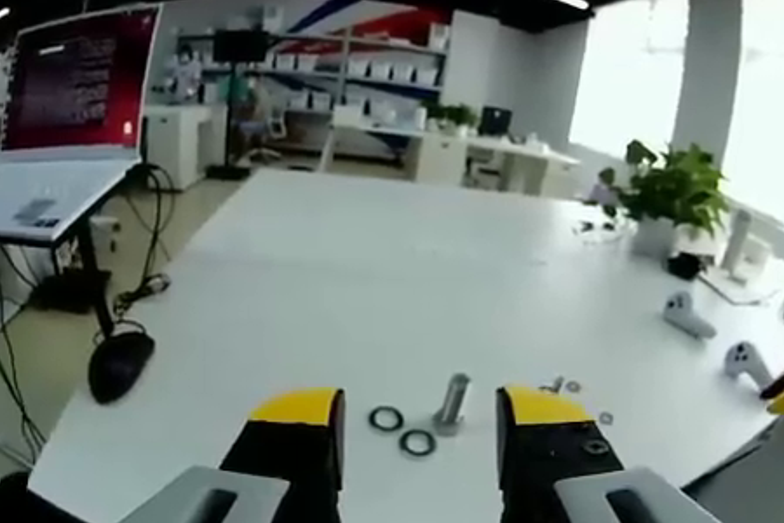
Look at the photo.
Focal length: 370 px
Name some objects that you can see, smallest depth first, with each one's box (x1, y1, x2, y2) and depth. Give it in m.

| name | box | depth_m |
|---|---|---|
| black computer mouse | [87, 331, 155, 404] | 0.291 |
| metal bolt | [432, 373, 470, 436] | 0.331 |
| white game controller | [662, 291, 716, 338] | 0.567 |
| green potted plant | [599, 139, 728, 260] | 0.832 |
| black monitor | [213, 30, 270, 65] | 3.216 |
| green potted plant | [422, 99, 446, 131] | 3.503 |
| black monitor | [479, 106, 512, 136] | 3.743 |

